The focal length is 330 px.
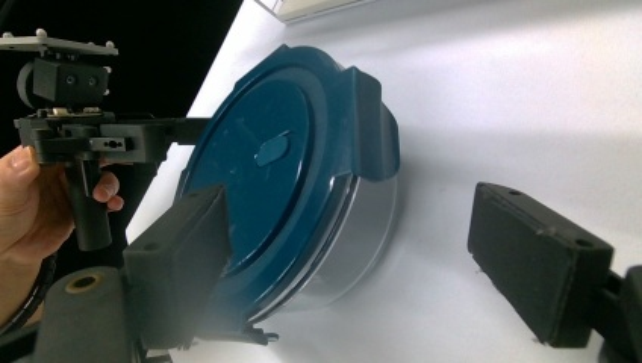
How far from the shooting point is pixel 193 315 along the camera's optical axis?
0.074 meters

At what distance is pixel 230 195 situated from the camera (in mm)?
172

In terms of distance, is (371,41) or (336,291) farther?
(371,41)

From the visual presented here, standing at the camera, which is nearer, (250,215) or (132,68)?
(250,215)

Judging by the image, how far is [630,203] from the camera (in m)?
0.108

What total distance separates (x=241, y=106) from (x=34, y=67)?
176 mm

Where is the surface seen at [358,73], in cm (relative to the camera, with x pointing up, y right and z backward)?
(4.4, 1.5, -13.5)

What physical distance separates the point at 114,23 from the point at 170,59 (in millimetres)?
180

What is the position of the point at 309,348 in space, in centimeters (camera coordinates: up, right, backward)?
(-9.5, -0.6, -18.5)

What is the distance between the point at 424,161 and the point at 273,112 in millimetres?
83

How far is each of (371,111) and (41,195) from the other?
30.0 cm

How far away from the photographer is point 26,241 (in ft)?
0.931

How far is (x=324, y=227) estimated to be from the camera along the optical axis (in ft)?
0.403

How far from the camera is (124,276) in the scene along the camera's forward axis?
67 millimetres

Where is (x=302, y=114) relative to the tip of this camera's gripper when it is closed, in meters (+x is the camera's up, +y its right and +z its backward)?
(0.037, -0.017, -0.038)

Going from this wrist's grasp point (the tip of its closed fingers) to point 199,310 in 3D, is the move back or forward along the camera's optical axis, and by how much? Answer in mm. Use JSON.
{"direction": "back", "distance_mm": 35}

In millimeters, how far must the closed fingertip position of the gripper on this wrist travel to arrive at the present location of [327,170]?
20

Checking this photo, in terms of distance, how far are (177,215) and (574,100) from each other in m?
0.152

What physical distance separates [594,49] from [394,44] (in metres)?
0.115

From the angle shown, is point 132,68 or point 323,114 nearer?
point 323,114

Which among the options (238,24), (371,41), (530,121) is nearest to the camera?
(530,121)

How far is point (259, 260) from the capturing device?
0.455ft

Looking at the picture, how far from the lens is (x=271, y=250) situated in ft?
0.446

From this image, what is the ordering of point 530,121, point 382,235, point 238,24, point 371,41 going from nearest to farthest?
point 530,121
point 382,235
point 371,41
point 238,24

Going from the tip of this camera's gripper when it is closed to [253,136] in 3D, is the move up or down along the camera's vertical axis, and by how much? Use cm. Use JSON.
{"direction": "up", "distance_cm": 3.0}

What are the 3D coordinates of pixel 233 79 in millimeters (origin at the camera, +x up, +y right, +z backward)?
(130, -110, -418)

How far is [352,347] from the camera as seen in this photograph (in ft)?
0.544
